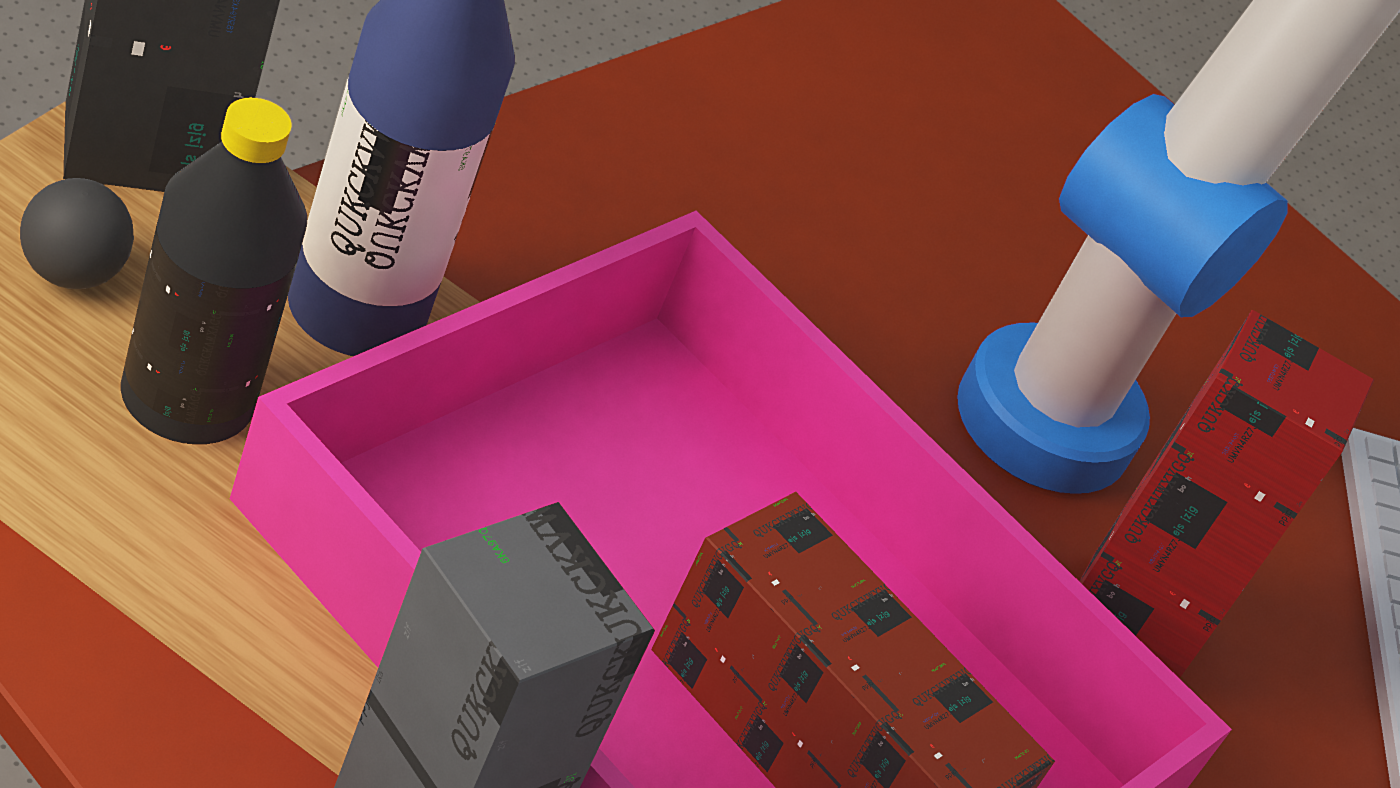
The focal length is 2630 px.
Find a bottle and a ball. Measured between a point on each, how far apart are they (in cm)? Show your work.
Bottle: pixel (216, 282), depth ≈ 123.1 cm
Ball: pixel (76, 233), depth ≈ 131.7 cm
Gap across the image ≈ 9.0 cm
Depth gap = 131.7 - 123.1 = 8.6 cm
Distance = sqrt(gap across the image^2 + depth gap^2) = sqrt(9.0^2 + 8.6^2) = 12.4 cm
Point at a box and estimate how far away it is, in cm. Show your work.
Pixel: (1225, 488)
Edge pixels: (1159, 453), (1283, 533)
Apparent span = sqrt((1283 - 1159)^2 + (533 - 453)^2) = 148 px
Physical span ≈ 7.3 cm
Distance = focal length * physical span / apparent span = 2630 * 7.3 / 148 = 129.7 cm
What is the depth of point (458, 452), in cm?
135.8
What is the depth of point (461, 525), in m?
1.32
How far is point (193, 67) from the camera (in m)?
1.36
